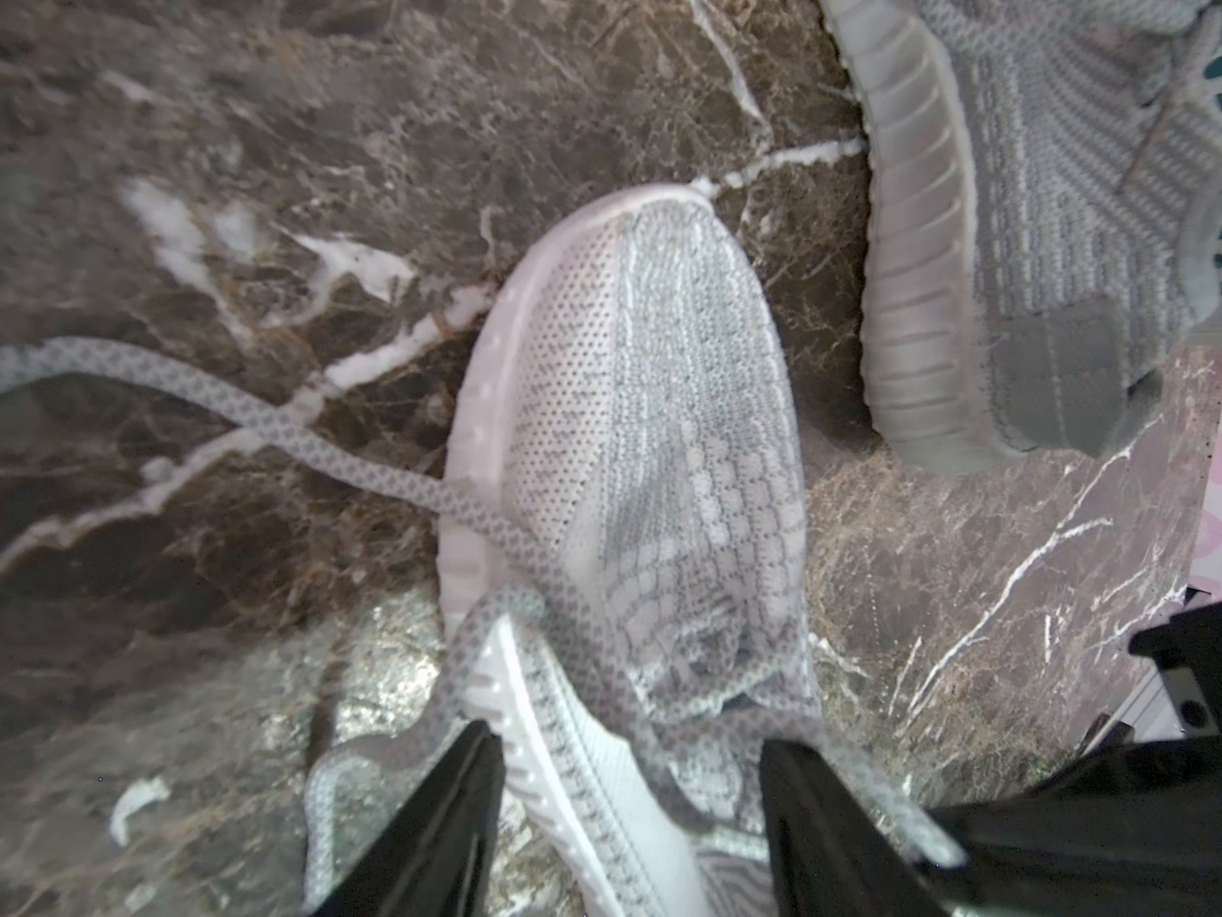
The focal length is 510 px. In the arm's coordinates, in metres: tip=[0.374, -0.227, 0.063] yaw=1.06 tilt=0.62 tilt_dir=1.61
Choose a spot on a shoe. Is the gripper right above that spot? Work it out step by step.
Shoe: pixel (1058, 170)
Going straight down, the gripper lands at: (538, 635)
Error right in the picture: about 0.110 m
Error up in the picture: about 0.108 m
Picture right, in the arm's axes = (cos(yaw), sin(yaw)) = (cos(1.06), sin(1.06)) = (0.489, 0.872)
Picture up, in the arm's axes = (-sin(yaw), cos(yaw)) = (-0.872, 0.489)
Move = error right * picture right + error up * picture up = 0.110 * (0.489, 0.872) + 0.108 * (-0.872, 0.489) = (-0.040, 0.149) m
Goal = tip + move = (0.374, -0.227) + (-0.040, 0.149) = (0.334, -0.078) m
Distance to move = sqrt((-0.040)^2 + 0.149^2) = 0.154 m
Lined up (within 0.02 m)? 0.154 >= 0.02, so no
